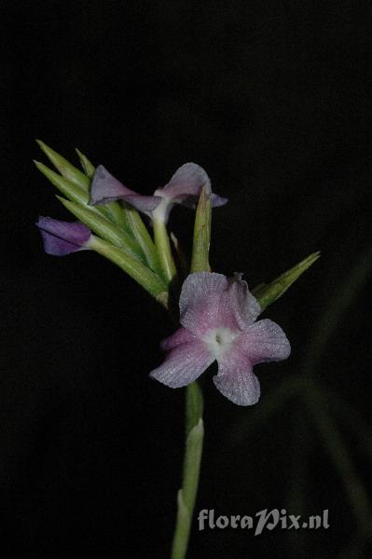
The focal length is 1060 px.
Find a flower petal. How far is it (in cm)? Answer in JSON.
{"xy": [118, 192], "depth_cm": 17.1}
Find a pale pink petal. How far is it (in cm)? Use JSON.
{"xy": [183, 364], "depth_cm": 16.0}
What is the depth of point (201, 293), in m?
0.16
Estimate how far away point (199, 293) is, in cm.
15.9
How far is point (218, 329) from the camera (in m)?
0.16
